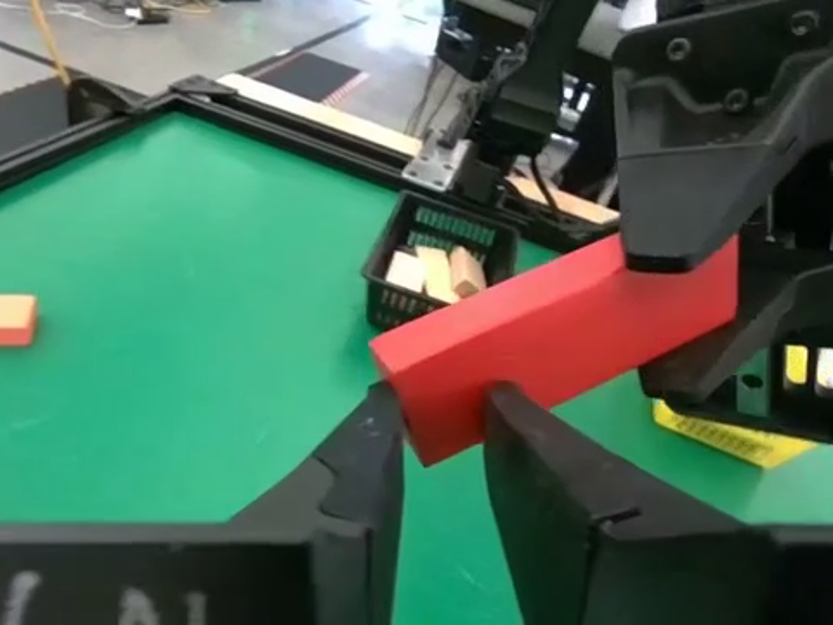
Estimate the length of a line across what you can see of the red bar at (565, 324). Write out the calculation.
True size ~ 2.6 cm
Endpoints: (541, 268), (593, 386)
Size in pixels = sqrt((593 - 541)**2 + (386 - 268)**2) = 129 px
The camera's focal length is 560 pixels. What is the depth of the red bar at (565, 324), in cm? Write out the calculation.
Distance = focal length * true size / size in pixels = 560 * 2.6 / 129 = 11.3 cm
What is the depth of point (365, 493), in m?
0.064
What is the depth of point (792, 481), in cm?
41.5
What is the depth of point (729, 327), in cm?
12.5
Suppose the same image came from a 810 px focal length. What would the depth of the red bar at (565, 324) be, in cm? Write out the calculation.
Distance = focal length * true size / size in pixels = 810 * 2.6 / 129 = 16.3 cm
